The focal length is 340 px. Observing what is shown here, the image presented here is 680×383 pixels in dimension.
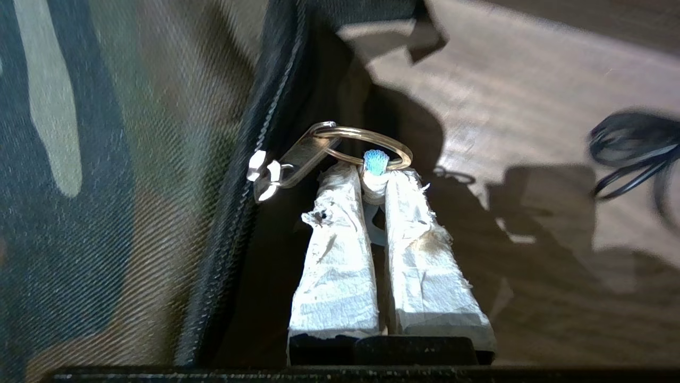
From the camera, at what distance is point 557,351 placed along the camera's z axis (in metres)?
0.225

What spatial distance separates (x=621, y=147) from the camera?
8.15 inches

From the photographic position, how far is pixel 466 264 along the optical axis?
244mm

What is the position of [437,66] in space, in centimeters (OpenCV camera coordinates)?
(6.7, -8.9, 24.1)

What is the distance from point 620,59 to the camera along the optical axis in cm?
20.5

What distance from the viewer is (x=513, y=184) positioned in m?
0.230

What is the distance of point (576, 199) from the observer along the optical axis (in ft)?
0.718

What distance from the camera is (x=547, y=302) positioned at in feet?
0.741

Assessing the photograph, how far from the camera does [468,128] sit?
238 mm

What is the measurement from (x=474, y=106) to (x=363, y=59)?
89 millimetres

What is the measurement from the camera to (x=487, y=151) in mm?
235

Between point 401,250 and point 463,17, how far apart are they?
0.680 feet

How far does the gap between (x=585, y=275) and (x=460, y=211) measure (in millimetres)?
86

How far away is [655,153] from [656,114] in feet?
0.075

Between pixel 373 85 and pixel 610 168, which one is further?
pixel 373 85

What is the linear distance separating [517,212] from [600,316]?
81mm

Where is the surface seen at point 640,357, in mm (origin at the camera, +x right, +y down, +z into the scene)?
(185, 102, 210)

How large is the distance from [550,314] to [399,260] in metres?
0.198

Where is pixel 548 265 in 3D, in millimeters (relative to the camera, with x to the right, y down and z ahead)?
(137, 48, 225)
